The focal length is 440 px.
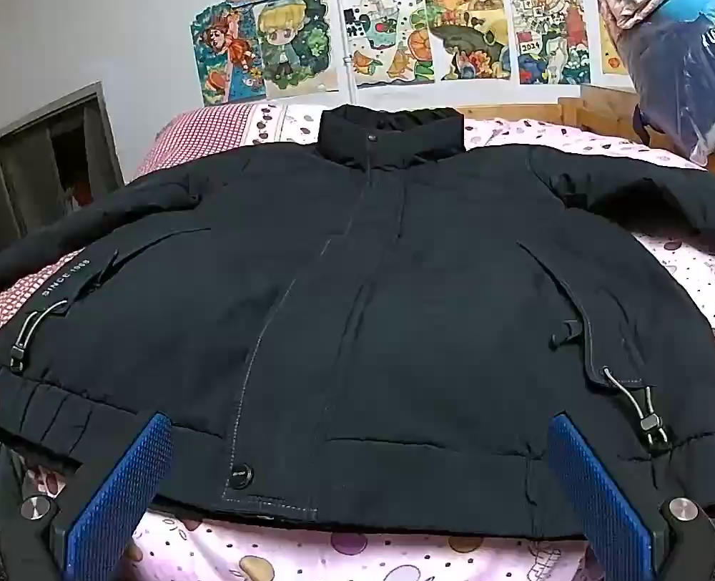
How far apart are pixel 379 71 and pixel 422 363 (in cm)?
125.1

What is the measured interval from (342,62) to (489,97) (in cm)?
47.3

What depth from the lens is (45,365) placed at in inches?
9.54

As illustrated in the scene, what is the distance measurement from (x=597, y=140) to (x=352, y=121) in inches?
16.58

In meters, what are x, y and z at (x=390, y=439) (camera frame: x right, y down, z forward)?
(0.016, 0.071, 0.201)

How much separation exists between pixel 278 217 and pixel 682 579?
457 mm

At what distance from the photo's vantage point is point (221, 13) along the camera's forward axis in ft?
4.01

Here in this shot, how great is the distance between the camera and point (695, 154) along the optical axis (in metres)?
0.50

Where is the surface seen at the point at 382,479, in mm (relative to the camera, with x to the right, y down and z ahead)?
(12, 87, 190)

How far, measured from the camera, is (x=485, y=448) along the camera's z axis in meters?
0.19

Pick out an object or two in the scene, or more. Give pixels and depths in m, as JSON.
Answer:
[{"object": "collar", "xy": [390, 134], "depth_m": 0.629}]

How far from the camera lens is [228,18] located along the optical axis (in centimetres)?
122.7

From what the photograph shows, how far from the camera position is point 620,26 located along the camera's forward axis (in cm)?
59.4

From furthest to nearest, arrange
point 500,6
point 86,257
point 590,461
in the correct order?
point 500,6 > point 86,257 > point 590,461

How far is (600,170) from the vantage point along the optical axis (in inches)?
15.57

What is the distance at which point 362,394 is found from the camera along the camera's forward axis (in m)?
0.22

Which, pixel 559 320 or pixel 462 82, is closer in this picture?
pixel 559 320

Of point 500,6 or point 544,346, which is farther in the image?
point 500,6
